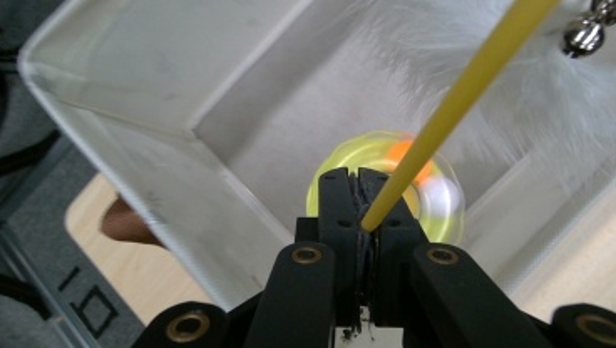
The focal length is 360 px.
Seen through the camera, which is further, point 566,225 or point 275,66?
point 275,66

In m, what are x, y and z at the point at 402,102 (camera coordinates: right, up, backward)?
(0.093, 0.070, -0.355)

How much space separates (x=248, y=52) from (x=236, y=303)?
0.924ft

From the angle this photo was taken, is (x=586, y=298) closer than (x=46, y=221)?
Yes

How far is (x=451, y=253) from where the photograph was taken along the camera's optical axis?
74mm

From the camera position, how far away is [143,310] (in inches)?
15.68

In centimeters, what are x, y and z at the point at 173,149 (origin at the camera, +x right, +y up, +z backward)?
(-11.8, 2.1, -32.5)

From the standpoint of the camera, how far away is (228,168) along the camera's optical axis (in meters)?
0.387

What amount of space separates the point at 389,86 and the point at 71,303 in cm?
122.8

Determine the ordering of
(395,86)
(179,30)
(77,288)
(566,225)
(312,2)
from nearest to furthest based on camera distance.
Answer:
1. (566,225)
2. (179,30)
3. (395,86)
4. (312,2)
5. (77,288)

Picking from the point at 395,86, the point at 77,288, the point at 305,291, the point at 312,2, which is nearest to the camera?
the point at 305,291

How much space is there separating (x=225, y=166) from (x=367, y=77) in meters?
0.173

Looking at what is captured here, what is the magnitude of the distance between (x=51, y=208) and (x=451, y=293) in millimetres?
1417

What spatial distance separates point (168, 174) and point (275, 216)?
13.6 centimetres

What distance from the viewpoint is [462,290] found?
0.062 m

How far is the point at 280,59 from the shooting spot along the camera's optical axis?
0.386 m

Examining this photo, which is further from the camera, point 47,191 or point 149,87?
point 47,191

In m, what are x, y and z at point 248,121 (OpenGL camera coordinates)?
(-0.062, 0.055, -0.387)

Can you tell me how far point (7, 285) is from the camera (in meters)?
1.114

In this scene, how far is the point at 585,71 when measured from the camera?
0.317 meters

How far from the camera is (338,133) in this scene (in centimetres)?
36.5

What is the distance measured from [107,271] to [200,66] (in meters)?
0.254

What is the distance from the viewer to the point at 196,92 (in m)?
0.371
